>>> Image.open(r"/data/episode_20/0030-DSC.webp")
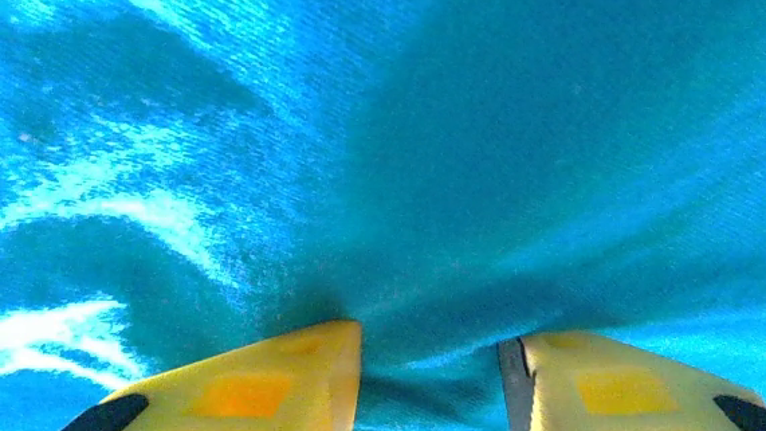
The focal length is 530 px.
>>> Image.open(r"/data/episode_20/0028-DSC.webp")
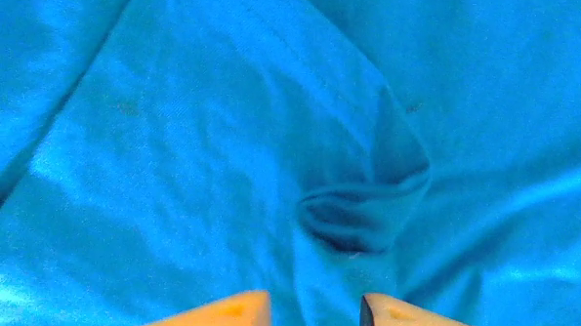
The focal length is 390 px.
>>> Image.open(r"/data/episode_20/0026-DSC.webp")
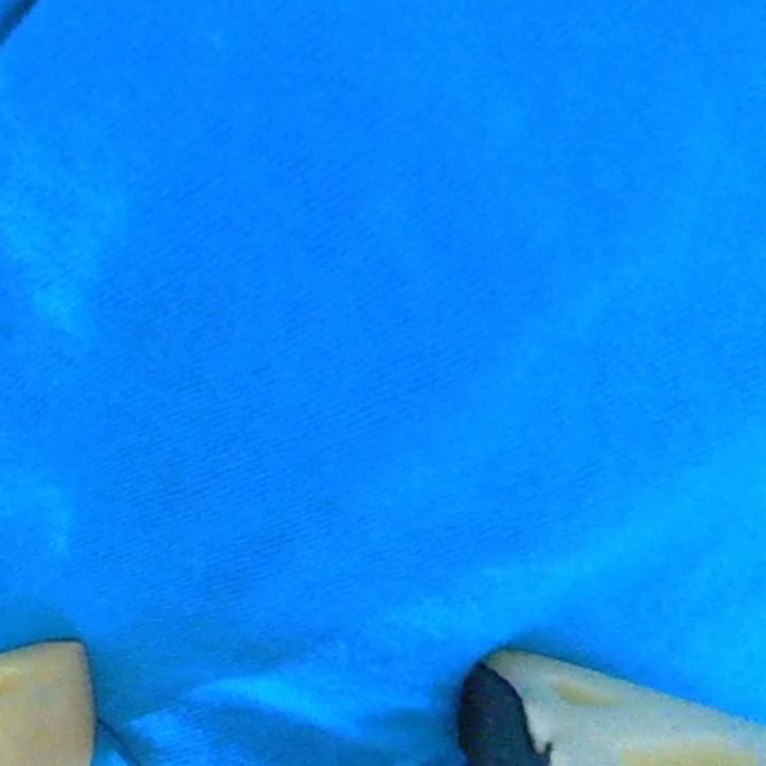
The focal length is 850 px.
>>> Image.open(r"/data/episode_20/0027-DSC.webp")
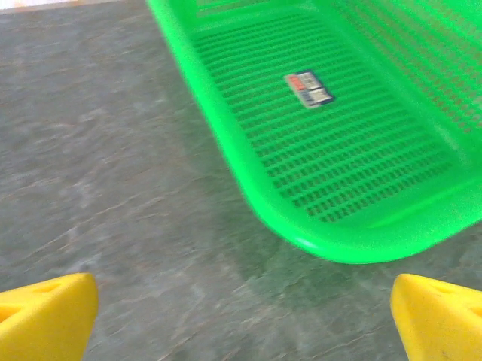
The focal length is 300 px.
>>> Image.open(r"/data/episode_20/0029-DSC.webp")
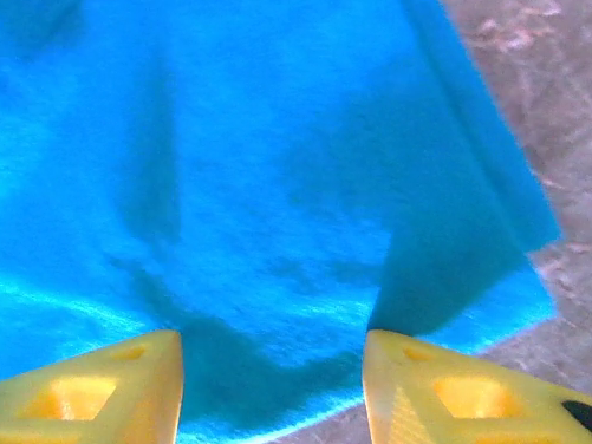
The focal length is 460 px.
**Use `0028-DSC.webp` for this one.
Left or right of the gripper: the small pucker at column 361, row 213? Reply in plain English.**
The side of the gripper that the small pucker at column 361, row 213 is on is the right.

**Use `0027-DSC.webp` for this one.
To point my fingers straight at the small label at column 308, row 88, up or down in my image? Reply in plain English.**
To point right at the small label at column 308, row 88, the image-frame shift for the gripper is up.

